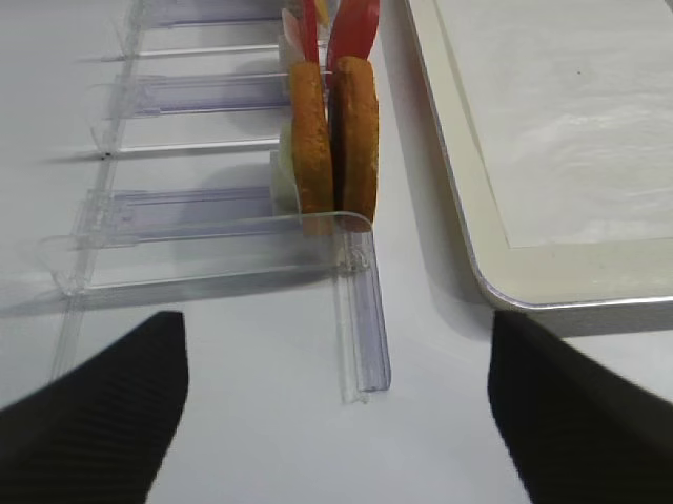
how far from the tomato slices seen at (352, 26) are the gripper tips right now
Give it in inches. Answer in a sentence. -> From the fingertips, the distance to the tomato slices seen at (352, 26) comes to 11.0 inches.
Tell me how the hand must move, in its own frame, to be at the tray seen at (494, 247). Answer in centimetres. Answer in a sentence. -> The fingertips will meet the tray seen at (494, 247) after a gripper-frame move of 9.9 centimetres to the right, 5.8 centimetres down and 19.1 centimetres forward.
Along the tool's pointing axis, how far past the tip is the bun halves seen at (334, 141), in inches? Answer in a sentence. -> The axial distance from the jaws to the bun halves seen at (334, 141) is 6.5 inches.
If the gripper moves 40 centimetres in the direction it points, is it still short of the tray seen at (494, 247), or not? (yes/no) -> no
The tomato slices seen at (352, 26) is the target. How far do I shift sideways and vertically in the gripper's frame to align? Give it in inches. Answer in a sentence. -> To line the gripper up with the tomato slices seen at (352, 26) in its own frame, it should move 0.5 inches to the right and 2.7 inches up.
